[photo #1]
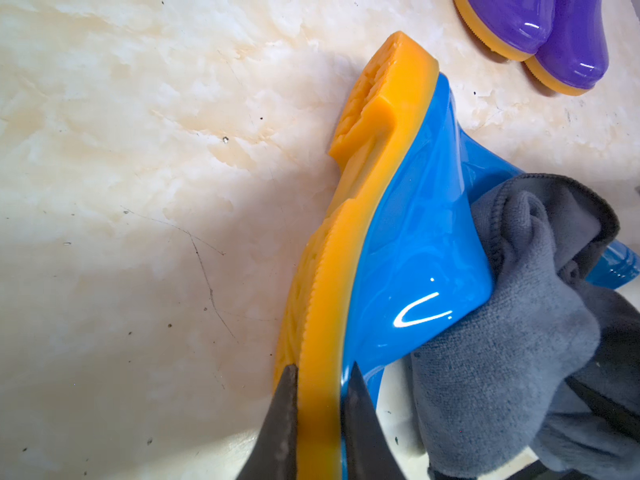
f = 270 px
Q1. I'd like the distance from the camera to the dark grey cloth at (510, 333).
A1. 128 mm.

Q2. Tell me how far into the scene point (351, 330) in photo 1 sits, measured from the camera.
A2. 82 mm.

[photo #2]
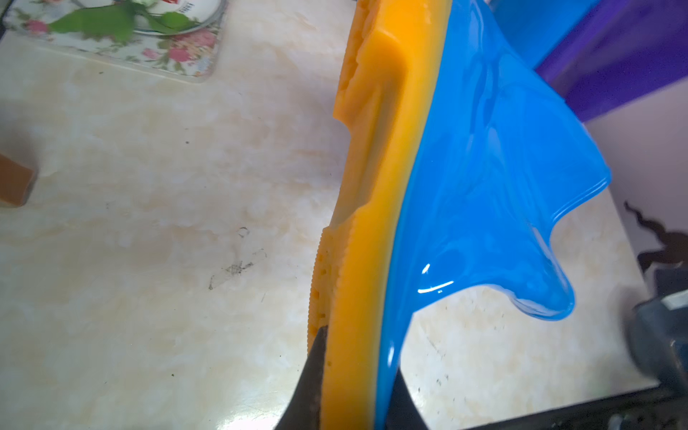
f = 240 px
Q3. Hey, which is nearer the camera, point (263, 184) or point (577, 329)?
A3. Point (263, 184).

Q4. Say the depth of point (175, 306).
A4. 257 mm.

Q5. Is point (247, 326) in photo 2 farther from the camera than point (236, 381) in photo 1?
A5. Yep.

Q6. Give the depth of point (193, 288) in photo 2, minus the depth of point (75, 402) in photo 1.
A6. 151 mm.

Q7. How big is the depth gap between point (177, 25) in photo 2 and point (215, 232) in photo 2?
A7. 55 mm.

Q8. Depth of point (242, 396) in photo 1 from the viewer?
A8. 139 mm.

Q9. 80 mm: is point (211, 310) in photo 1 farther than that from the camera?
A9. Yep.

